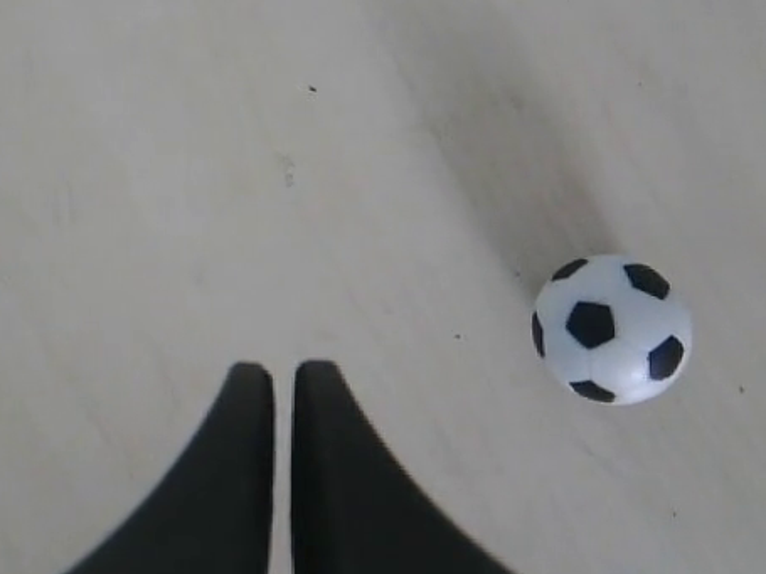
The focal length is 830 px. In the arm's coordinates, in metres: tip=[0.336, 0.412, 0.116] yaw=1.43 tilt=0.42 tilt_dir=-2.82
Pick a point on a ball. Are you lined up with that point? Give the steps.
Ball: at (611, 324)
Going straight down, the gripper lands at: (356, 323)
Gap right in the image ≈ 0.060 m
Gap up in the image ≈ 0.006 m
Image right, in the arm's axes = (cos(yaw), sin(yaw)) = (cos(1.43), sin(1.43)) = (0.140, 0.990)
Image up, in the arm's axes = (-sin(yaw), cos(yaw)) = (-0.990, 0.140)
Move = gap right · image right + gap up · image up = 0.060 · (0.140, 0.990) + 0.006 · (-0.990, 0.140) = (0.002, 0.060) m
Target = tip + move = (0.336, 0.412) + (0.002, 0.060) = (0.338, 0.472) m
Length of the move = √(0.002² + 0.060²) = 0.060 m
Lined up (within 0.02 m)? 0.060 ≥ 0.02, so no
